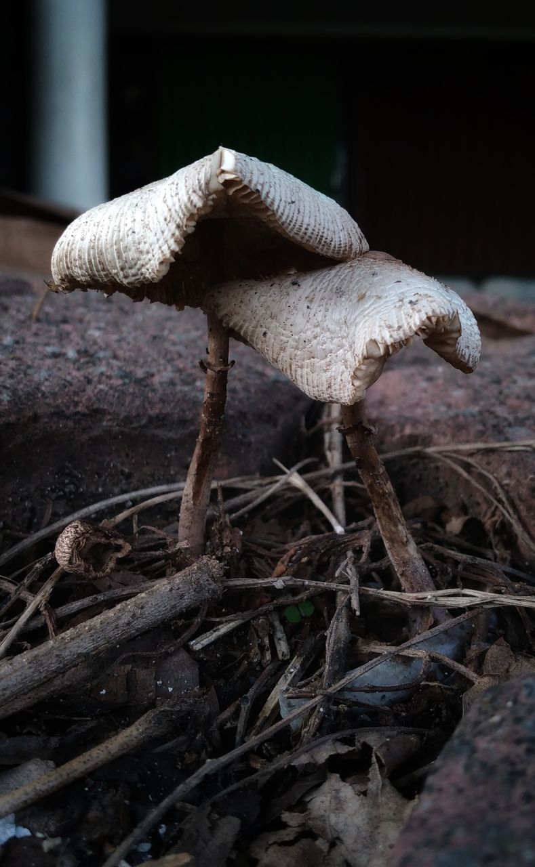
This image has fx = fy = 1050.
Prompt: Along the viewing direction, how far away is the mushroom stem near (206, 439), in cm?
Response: It's about 23.1 cm away.

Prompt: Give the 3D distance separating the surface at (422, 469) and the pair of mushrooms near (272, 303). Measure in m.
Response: About 0.097 m, straight-line.

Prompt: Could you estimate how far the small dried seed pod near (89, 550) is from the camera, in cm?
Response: I'd estimate 22.3 cm.

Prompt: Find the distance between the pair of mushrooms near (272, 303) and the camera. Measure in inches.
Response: About 8.0 in.

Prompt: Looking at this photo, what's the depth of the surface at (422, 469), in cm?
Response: About 28.4 cm.

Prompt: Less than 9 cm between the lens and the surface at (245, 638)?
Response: No.

